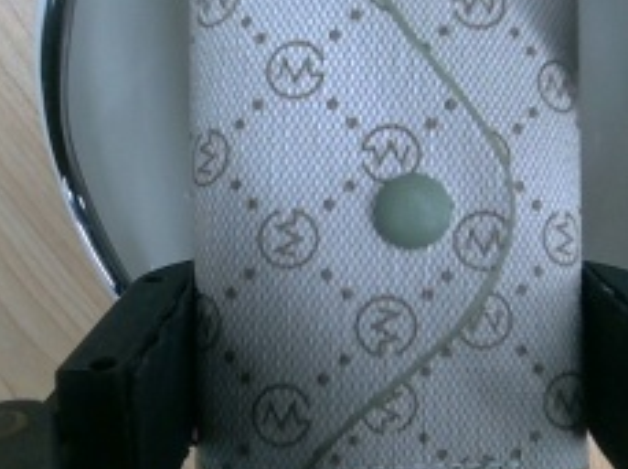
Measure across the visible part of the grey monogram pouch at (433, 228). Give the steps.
True span ≈ 5.2 cm
Edges: (198, 233), (579, 225)
Apparent span = √((579 - 198)² + (233 - 225)²) = 381 px
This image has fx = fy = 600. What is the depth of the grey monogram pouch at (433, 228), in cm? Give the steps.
Distance = focal length · true span / apparent span = 600 · 5.2 / 381 = 8.2 cm
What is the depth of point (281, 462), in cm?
7.9
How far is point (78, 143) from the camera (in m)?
0.096
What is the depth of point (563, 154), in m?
0.081
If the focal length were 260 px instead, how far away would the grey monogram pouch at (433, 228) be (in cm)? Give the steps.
Distance = focal length · true span / apparent span = 260 · 5.2 / 381 = 3.5 cm
